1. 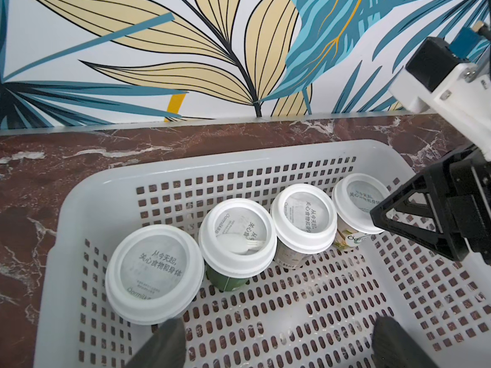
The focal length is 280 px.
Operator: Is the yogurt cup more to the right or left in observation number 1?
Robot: left
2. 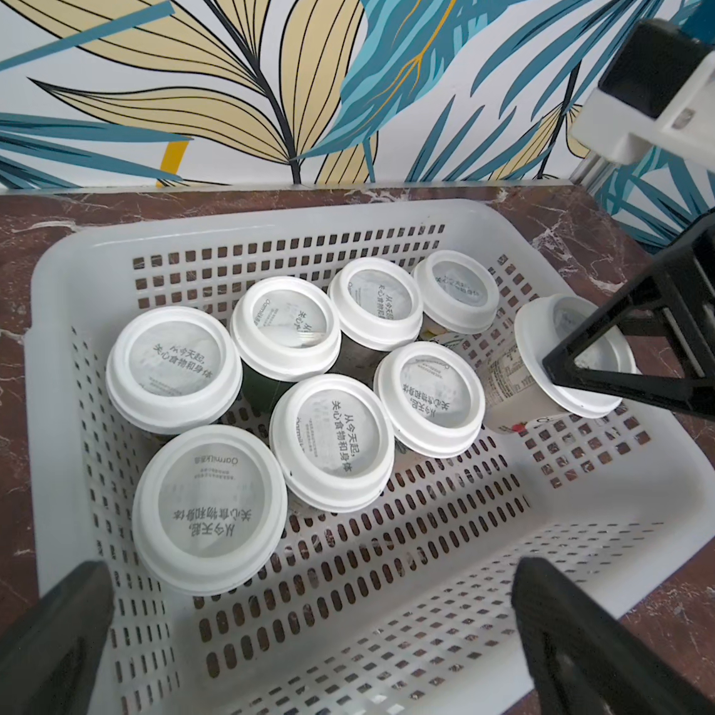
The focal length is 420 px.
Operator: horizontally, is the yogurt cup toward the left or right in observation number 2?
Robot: left
